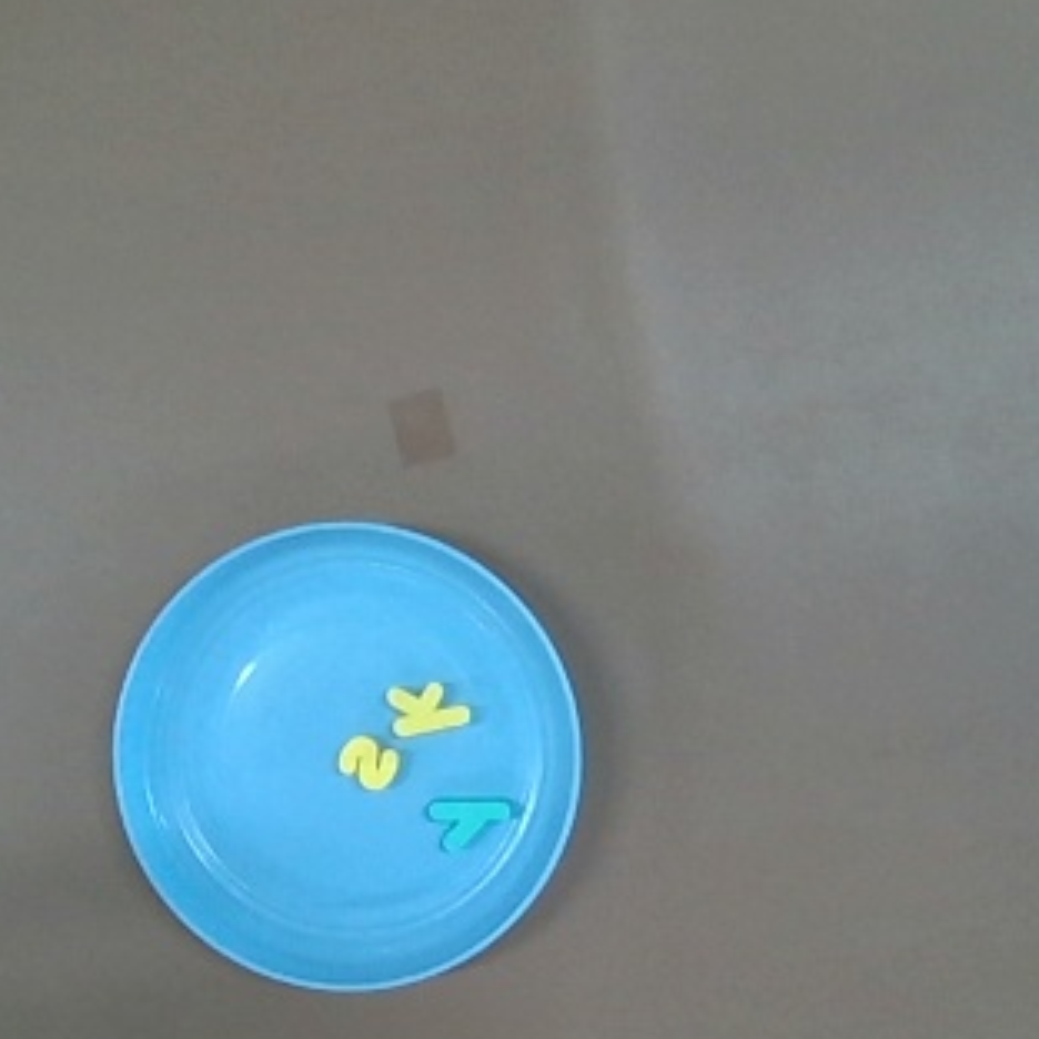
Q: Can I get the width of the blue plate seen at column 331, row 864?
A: 19.7 centimetres
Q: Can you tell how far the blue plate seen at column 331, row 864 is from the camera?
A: 56.3 centimetres
